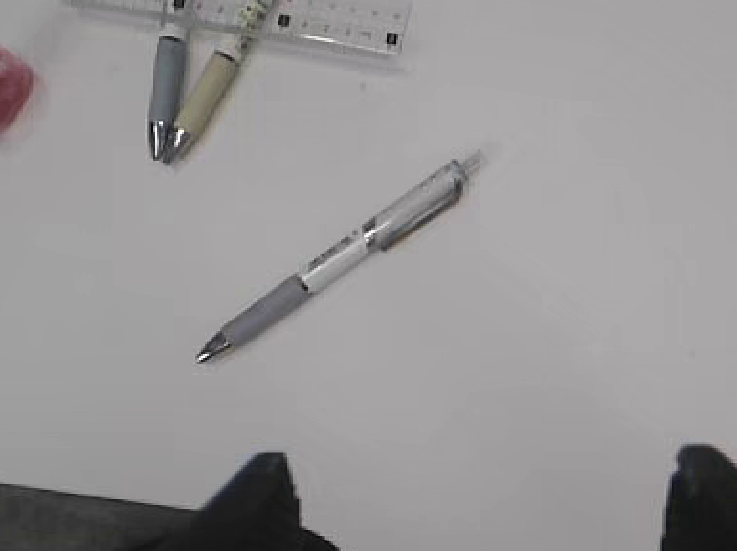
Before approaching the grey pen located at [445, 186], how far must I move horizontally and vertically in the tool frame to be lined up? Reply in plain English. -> It's 0.008 metres to the left and 0.056 metres down in the gripper's frame.
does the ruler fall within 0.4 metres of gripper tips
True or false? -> true
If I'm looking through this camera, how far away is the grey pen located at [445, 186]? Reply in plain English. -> Maybe 0.400 metres.
